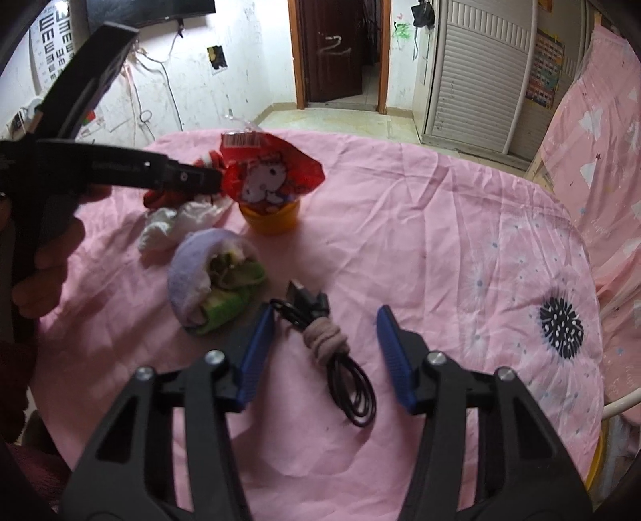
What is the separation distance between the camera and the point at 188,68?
38.86 inches

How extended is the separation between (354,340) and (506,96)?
2071 millimetres

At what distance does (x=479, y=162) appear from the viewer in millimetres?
1572

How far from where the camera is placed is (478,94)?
4.086 feet

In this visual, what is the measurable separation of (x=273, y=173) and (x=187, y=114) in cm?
150.2

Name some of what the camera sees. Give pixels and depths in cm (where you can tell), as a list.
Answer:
- coiled black cable (344, 377)
- wrapper (272, 172): 12.4 cm

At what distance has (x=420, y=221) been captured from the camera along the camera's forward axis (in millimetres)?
161

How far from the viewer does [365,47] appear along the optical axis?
2.04 m

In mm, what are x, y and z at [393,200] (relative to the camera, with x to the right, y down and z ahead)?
(50, -38, 174)

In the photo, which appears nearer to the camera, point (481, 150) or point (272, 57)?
point (481, 150)

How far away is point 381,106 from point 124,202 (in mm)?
2437

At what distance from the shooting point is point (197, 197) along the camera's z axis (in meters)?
0.15

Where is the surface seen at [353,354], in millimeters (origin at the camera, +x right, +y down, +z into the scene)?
(14, 49, 112)

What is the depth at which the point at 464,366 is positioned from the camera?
0.10 meters

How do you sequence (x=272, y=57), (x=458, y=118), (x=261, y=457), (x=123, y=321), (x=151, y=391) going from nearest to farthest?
1. (x=151, y=391)
2. (x=261, y=457)
3. (x=123, y=321)
4. (x=458, y=118)
5. (x=272, y=57)

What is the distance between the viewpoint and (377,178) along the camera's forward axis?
0.623ft

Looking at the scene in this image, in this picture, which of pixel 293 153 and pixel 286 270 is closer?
pixel 293 153

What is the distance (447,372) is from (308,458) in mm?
70
